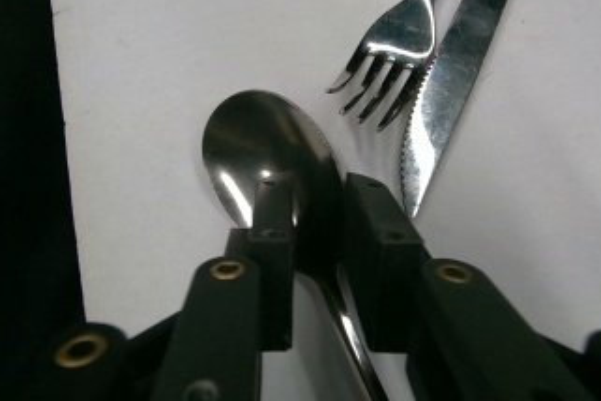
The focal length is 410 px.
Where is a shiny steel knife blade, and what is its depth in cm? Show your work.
Pixel: (454, 66)
Opposite edges: (430, 67), (472, 86)
Apparent span = sqrt((472 - 430)**2 + (86 - 67)**2) = 46 px
Real span ~ 1.4 cm
Depth = focal length * real span / apparent span = 410 * 1.4 / 46 = 12.5 cm
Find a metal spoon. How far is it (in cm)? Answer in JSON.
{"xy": [264, 139], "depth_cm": 9.7}
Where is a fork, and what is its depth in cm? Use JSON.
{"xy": [397, 44], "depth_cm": 13.6}
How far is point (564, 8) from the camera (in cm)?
14.3
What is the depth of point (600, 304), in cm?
10.3
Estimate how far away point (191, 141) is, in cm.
12.8
